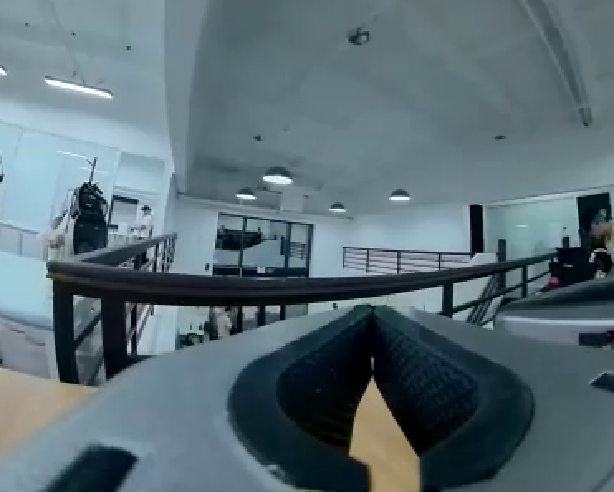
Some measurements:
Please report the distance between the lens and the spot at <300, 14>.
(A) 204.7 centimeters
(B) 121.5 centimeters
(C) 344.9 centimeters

A

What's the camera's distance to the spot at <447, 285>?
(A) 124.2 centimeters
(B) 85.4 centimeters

A

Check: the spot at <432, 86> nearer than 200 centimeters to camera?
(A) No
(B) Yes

A

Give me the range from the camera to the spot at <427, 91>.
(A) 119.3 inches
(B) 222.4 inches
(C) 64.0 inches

A

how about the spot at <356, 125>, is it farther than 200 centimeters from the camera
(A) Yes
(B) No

A

